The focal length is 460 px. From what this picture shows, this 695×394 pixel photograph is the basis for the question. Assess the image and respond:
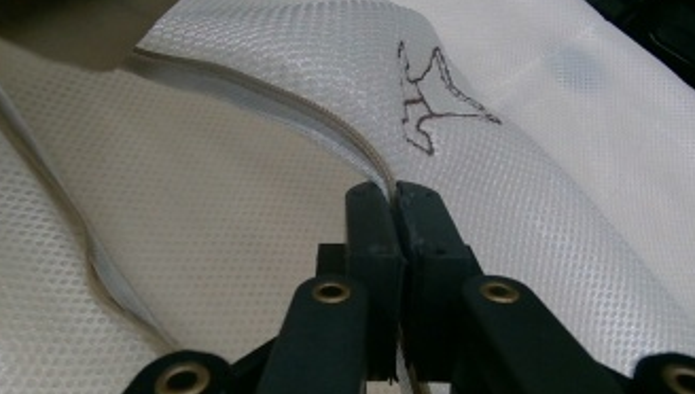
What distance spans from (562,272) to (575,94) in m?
0.18

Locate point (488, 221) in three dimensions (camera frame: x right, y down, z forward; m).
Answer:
(0.063, 0.011, 0.204)

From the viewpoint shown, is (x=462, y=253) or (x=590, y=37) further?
(x=590, y=37)

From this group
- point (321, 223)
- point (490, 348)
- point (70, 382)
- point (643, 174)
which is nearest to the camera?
point (490, 348)

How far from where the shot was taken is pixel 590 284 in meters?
0.20

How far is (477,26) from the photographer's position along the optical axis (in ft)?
1.10

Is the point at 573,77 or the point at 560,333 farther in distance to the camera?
the point at 573,77

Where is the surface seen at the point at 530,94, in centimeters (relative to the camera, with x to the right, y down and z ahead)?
(12.5, -7.0, 31.2)

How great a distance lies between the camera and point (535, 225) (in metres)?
0.21

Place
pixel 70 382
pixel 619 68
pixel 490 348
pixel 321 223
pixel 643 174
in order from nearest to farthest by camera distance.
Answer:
1. pixel 490 348
2. pixel 70 382
3. pixel 321 223
4. pixel 643 174
5. pixel 619 68

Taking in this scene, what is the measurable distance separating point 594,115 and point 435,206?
0.897 feet

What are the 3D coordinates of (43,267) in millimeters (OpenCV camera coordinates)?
(-114, 27, 173)

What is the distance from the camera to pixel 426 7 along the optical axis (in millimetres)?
333

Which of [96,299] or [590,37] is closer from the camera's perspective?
[96,299]

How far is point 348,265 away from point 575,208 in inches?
6.78

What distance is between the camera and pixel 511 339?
62mm

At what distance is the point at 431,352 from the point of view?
81 mm

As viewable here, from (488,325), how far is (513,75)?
28.9 centimetres

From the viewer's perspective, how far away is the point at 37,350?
154 millimetres

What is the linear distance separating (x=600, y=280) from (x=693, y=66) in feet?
2.77

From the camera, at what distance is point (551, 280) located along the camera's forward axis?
19.9 centimetres

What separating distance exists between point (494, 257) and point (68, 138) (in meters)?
0.20

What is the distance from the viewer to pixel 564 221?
210mm
